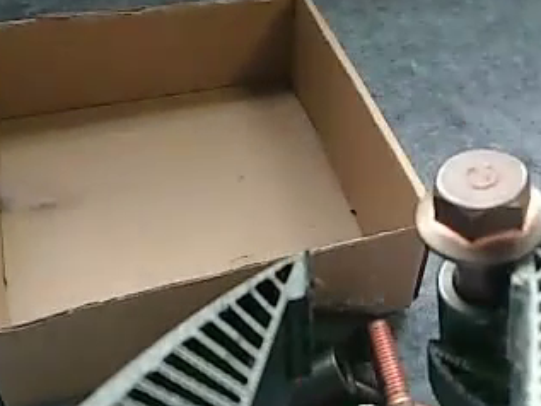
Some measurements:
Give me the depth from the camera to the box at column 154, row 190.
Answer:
32.5 centimeters.
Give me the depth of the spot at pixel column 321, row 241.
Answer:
30.6 centimeters.
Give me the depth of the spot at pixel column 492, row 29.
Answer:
40.7 centimeters.
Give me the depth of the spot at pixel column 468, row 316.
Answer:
12.8 centimeters.
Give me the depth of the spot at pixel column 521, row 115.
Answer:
36.0 centimeters.
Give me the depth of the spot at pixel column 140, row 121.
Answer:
35.2 centimeters.
